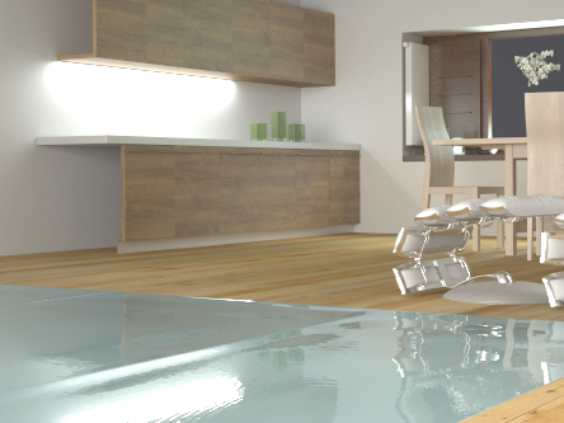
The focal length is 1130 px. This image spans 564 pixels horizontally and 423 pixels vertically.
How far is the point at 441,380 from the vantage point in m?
2.87

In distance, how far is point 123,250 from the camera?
7773mm

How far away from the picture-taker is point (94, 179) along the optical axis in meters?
8.34

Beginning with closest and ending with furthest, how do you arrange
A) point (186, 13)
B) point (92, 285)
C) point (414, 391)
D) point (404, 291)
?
point (414, 391)
point (404, 291)
point (92, 285)
point (186, 13)

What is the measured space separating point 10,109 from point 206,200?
1.57 meters

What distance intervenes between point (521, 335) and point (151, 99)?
5651 millimetres

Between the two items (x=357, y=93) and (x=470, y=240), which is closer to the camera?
(x=470, y=240)

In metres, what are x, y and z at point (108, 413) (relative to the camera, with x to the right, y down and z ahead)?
(-0.38, 0.45, 2.54)

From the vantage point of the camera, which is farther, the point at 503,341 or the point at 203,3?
the point at 203,3

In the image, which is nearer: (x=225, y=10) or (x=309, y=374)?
(x=309, y=374)

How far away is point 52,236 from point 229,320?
414 centimetres

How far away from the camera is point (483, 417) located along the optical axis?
244cm

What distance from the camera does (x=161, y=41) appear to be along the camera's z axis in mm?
8343

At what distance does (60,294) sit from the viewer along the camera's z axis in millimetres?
5122

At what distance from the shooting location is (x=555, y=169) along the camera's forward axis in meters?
6.73

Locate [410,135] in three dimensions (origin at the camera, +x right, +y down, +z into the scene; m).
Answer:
(1.14, -0.68, 9.91)

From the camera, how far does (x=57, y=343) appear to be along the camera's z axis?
3611mm

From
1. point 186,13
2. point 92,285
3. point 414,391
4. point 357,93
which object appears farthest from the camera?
point 357,93

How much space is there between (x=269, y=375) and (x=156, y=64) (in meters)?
5.60

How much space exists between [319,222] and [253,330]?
19.2 ft

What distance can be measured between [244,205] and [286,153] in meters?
0.71

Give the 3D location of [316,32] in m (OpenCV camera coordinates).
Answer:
(0.31, -1.61, 10.06)

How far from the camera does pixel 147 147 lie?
786 centimetres
